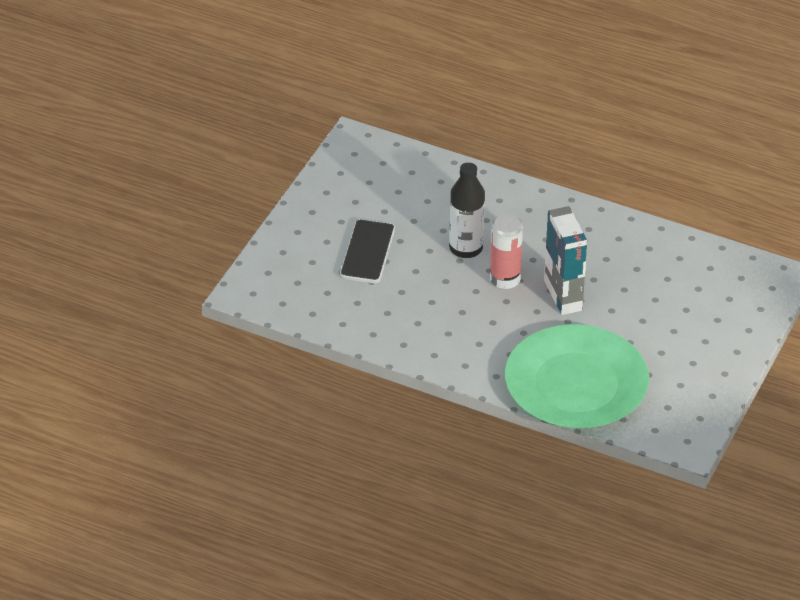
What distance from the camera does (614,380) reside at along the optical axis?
5.205 meters

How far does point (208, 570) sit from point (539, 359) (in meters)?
0.856

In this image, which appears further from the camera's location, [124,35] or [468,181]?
[124,35]

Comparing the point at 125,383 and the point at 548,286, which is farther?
the point at 125,383

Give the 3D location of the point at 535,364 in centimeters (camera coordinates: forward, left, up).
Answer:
(522.6, -22.8, -10.9)

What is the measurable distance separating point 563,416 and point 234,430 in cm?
101.9

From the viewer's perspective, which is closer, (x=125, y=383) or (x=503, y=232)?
(x=503, y=232)

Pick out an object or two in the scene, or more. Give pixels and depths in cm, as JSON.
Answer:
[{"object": "box", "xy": [565, 260], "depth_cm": 523.0}, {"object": "plate", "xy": [577, 376], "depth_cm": 521.1}]

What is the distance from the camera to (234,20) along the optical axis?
6.851 m

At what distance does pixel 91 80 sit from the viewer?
6.702m

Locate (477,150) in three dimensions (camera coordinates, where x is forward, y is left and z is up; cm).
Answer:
(654.9, -16.4, 31.6)

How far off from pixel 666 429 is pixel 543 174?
1.454 metres

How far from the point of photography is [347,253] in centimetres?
541.4

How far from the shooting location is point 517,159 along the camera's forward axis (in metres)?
6.530

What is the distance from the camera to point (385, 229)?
5.459m

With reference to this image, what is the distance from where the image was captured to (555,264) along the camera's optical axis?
17.353 ft

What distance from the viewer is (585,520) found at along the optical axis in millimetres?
5807

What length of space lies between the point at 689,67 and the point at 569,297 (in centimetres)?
157.4
